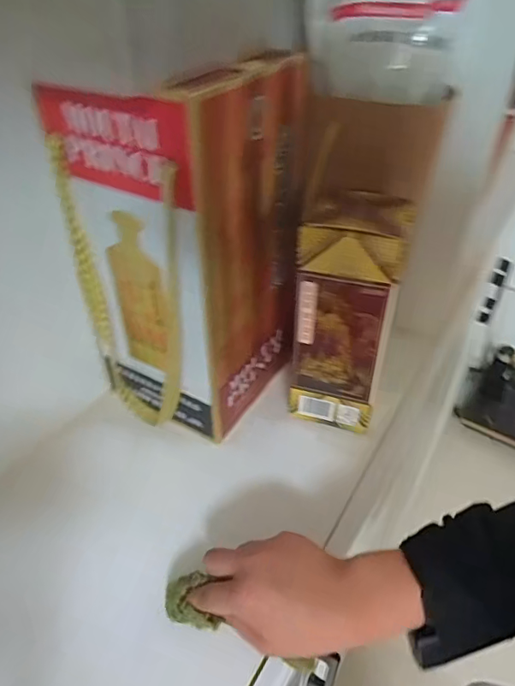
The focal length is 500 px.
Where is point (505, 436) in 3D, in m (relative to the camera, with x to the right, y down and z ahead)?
(0.780, 0.295, 1.561)

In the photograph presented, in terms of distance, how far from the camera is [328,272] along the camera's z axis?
1.349 ft

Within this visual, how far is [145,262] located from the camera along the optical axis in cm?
40.5

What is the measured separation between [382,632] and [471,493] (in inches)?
52.30

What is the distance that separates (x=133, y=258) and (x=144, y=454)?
195 mm

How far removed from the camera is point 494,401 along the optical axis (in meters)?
1.61

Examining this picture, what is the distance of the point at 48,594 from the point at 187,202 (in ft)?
1.10

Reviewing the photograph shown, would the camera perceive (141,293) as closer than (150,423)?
Yes

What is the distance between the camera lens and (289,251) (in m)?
0.48

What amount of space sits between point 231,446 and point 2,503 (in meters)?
0.21

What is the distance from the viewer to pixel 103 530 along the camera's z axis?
448 millimetres

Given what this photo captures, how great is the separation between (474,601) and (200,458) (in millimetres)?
263

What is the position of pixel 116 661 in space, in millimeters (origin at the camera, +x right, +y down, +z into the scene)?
(-106, 241, 375)

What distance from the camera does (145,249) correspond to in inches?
15.54

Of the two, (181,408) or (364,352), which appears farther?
(181,408)

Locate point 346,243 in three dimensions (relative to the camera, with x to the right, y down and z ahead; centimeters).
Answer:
(7.0, -7.8, 38.9)

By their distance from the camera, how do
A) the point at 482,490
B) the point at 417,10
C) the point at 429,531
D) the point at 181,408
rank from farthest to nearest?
the point at 482,490
the point at 181,408
the point at 417,10
the point at 429,531

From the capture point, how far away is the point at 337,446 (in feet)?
1.66

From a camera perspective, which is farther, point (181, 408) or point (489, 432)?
point (489, 432)

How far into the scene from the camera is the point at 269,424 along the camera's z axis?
20.64 inches

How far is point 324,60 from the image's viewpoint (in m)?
0.45

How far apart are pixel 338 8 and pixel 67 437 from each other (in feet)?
1.50

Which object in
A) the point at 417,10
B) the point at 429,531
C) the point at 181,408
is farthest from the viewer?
the point at 181,408
